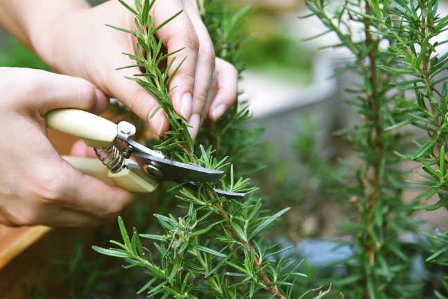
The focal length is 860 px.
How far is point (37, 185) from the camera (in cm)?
55.0
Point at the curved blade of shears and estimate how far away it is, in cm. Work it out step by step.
Pixel: (173, 167)
Edges: (131, 153), (219, 179)
Size in pixels = √((219 − 131)² + (179 − 153)²) = 92 px
Actual size ≈ 5.3 cm
Depth = focal length × actual size ÷ size in pixels = 860 × 5.3 ÷ 92 = 49.5 cm
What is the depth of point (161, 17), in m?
0.532
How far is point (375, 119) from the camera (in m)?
0.589
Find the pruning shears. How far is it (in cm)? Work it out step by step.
Pixel: (126, 156)
Edges: (45, 118), (242, 197)
Size in pixels = √((242 − 45)² + (197 − 118)²) = 212 px
Actual size ≈ 13.0 cm
Depth = focal length × actual size ÷ size in pixels = 860 × 13.0 ÷ 212 = 52.7 cm
